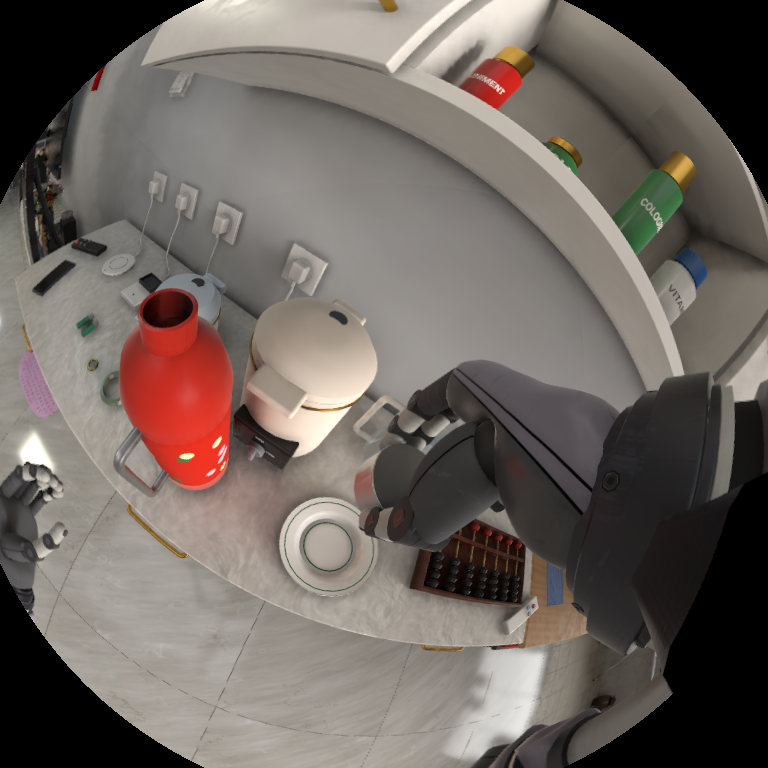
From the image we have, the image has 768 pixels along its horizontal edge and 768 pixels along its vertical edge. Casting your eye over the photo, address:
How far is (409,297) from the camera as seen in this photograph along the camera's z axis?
44.2cm

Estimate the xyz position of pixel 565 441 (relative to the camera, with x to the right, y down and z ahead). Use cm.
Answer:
(4.0, 1.3, 4.5)

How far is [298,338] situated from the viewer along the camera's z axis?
0.27 meters

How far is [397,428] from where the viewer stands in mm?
172

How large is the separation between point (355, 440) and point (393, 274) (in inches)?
13.10

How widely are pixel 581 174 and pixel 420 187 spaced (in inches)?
10.37

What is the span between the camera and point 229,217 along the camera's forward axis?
15.88 inches

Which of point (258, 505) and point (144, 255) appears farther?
point (144, 255)

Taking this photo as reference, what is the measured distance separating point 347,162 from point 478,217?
9.25 inches

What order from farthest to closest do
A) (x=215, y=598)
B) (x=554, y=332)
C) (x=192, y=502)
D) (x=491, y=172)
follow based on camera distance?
1. (x=215, y=598)
2. (x=554, y=332)
3. (x=192, y=502)
4. (x=491, y=172)

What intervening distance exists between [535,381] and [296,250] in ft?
1.60

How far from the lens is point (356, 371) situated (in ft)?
0.97

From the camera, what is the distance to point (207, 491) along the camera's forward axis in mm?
304

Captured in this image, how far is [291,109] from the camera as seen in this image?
0.24 meters

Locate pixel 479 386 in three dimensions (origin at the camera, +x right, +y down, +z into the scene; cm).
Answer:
(3.6, 0.1, 9.1)

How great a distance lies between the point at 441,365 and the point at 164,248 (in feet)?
2.88

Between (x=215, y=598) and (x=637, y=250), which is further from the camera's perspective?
(x=215, y=598)

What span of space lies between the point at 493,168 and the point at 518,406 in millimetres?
280

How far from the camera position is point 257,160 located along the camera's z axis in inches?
12.64

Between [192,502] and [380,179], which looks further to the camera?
[380,179]

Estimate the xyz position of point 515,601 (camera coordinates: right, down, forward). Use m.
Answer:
(0.329, 0.544, 0.413)

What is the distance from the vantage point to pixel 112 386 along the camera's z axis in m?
0.27

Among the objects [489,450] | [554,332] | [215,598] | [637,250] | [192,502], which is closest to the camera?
[489,450]
